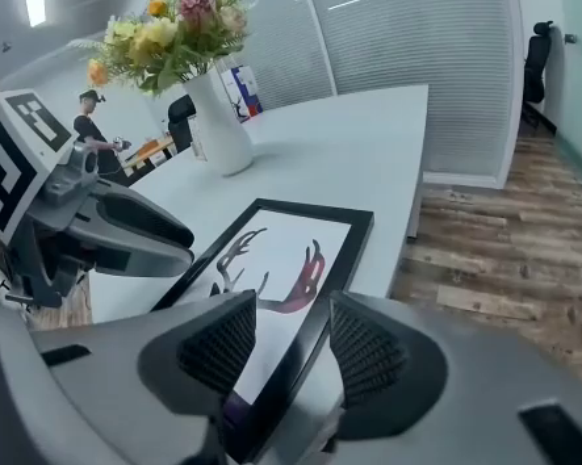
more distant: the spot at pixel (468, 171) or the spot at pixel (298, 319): The spot at pixel (468, 171)
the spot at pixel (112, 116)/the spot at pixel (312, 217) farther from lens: The spot at pixel (112, 116)
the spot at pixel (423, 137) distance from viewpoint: 269 millimeters
